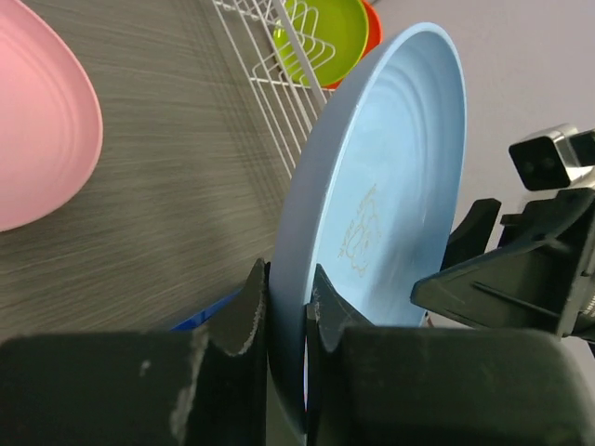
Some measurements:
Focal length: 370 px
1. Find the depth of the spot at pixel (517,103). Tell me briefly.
Maybe 64.6 cm.
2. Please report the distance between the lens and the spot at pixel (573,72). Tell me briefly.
Estimated at 59.6 cm.
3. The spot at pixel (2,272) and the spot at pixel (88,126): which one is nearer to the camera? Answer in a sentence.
It looks like the spot at pixel (2,272) is nearer.
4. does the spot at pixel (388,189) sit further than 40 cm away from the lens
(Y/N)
N
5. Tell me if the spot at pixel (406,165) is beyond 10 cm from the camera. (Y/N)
Y
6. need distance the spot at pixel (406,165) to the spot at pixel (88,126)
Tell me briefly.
Around 24.1 cm.
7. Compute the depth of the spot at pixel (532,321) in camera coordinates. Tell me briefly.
Approximately 21.1 cm.
